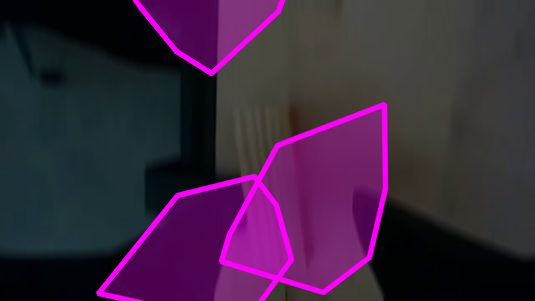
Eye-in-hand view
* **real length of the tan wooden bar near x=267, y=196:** 8.1 cm
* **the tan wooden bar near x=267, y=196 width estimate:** 2.8 cm
